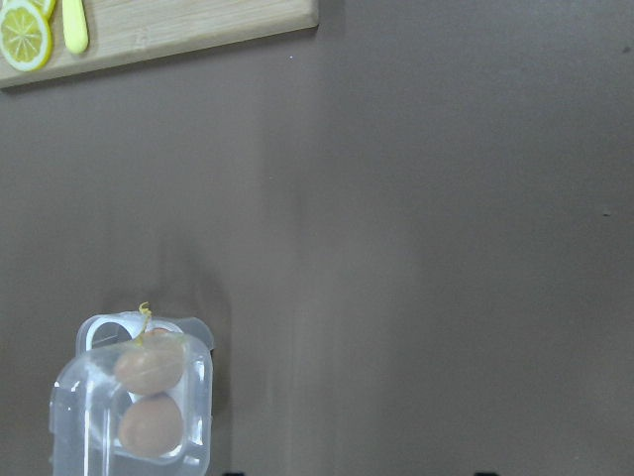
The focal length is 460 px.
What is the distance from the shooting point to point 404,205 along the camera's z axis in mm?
308

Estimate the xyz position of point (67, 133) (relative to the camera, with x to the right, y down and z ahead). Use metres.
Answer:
(-0.225, -0.093, 0.410)

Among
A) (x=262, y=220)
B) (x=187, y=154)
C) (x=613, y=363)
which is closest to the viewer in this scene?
(x=613, y=363)

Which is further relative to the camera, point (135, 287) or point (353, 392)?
point (135, 287)

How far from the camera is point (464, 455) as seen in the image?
0.294 m

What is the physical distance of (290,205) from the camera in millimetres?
337

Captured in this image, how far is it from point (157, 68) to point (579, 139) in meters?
0.317

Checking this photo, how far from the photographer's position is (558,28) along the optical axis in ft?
0.908

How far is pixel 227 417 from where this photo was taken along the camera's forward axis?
35.4cm

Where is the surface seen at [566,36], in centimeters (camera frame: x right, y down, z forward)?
(14.9, -12.1, 27.5)

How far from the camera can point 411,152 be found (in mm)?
307

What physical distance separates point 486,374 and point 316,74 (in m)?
0.234

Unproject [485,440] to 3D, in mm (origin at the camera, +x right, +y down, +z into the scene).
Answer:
(106, 129, 290)

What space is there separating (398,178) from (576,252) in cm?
11.7

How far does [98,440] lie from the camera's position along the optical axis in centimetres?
22.6

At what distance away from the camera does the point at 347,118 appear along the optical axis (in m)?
0.322

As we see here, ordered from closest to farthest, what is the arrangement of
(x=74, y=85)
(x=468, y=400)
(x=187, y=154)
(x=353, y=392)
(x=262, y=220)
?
(x=468, y=400) → (x=353, y=392) → (x=262, y=220) → (x=187, y=154) → (x=74, y=85)

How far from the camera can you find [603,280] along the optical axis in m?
0.268

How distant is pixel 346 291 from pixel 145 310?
0.157 meters

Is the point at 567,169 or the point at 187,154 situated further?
the point at 187,154

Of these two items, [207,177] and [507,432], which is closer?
[507,432]

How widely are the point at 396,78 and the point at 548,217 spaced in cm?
13.3

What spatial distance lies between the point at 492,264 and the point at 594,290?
0.191 feet
